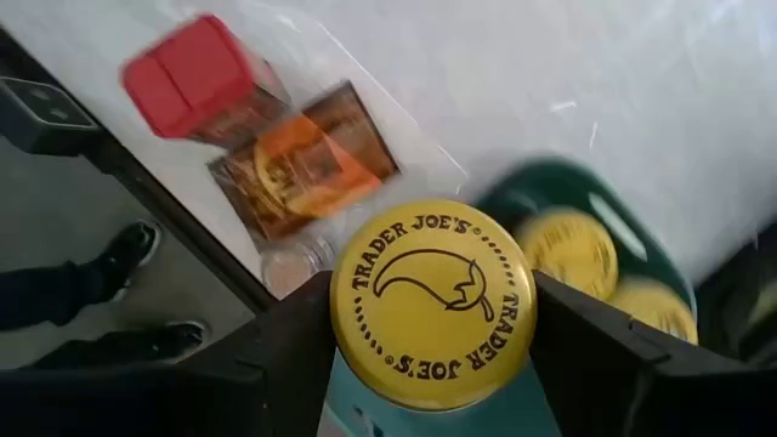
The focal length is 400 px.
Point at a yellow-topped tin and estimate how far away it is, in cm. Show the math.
Pixel: (435, 301)
Opposite edges: (401, 207), (466, 404)
Apparent span = √((466 - 401)² + (404 - 207)²) = 207 px
Real span ≈ 4.8 cm
Depth = focal length × real span / apparent span = 400 × 4.8 / 207 = 9.3 cm
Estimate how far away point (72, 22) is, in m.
0.298
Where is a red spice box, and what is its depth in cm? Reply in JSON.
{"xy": [206, 91], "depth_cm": 21.9}
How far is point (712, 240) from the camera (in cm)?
30.0
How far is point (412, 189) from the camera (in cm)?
30.3
